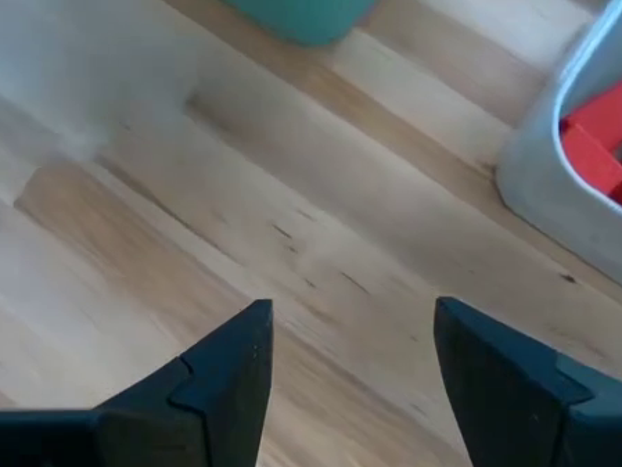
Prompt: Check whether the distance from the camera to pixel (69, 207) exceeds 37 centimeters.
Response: no

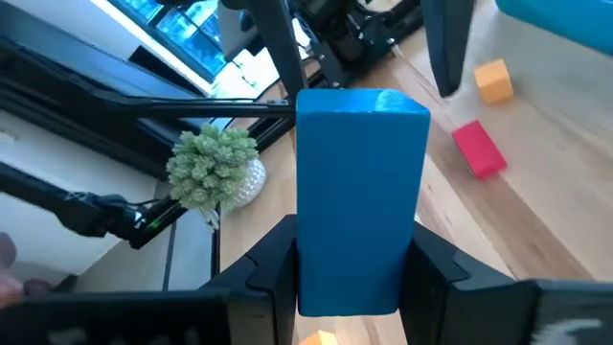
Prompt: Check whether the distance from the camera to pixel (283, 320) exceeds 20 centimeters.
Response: no

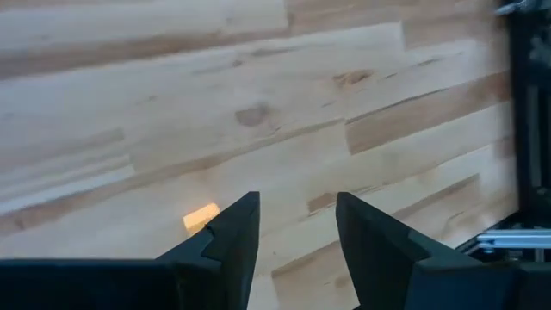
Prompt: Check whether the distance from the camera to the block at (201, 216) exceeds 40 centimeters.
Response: no

